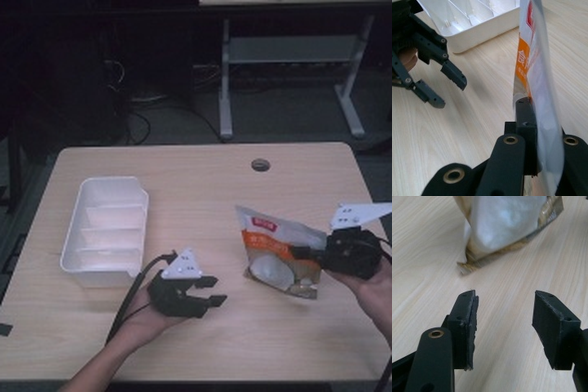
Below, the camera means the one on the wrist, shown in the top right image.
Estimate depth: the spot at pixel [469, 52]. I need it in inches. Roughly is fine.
about 15 inches
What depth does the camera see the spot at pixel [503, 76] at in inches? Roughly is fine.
about 13 inches
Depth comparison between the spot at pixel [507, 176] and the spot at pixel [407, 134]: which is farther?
the spot at pixel [407, 134]
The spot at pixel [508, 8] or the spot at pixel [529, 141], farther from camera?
the spot at pixel [508, 8]
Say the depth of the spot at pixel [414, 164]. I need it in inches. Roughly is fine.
about 10 inches
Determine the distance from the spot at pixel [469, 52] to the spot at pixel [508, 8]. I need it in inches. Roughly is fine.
about 6 inches
